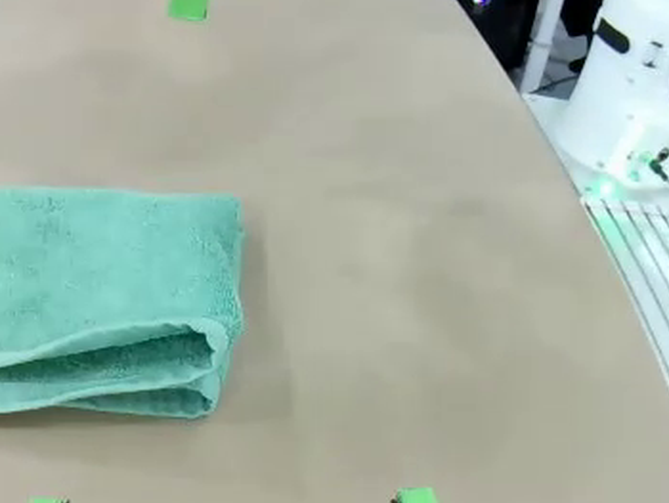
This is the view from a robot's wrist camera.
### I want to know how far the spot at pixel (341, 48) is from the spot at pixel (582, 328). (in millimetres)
404 millimetres

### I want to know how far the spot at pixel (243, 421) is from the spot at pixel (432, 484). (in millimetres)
104 millimetres

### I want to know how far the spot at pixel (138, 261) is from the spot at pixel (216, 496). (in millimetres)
168 millimetres

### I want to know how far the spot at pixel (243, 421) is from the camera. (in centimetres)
35.4 centimetres

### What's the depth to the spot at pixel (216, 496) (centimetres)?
31.8 centimetres

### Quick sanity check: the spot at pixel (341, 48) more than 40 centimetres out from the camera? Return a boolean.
true

